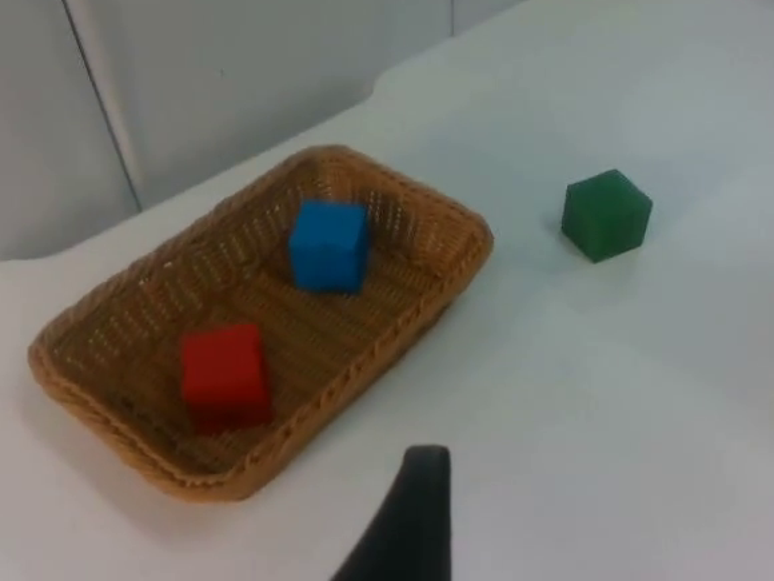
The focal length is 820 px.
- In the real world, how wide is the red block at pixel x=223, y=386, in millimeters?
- In reality, the red block at pixel x=223, y=386 is 51 mm wide.
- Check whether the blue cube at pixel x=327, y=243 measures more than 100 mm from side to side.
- Nope.
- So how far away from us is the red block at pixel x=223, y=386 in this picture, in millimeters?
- The estimated depth of the red block at pixel x=223, y=386 from the camera is 508 mm.
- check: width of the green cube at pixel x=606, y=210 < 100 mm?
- Yep.
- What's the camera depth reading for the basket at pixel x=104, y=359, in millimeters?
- From where the picture was taken, the basket at pixel x=104, y=359 is about 568 mm away.
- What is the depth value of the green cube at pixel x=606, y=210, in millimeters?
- From where the picture was taken, the green cube at pixel x=606, y=210 is about 639 mm away.
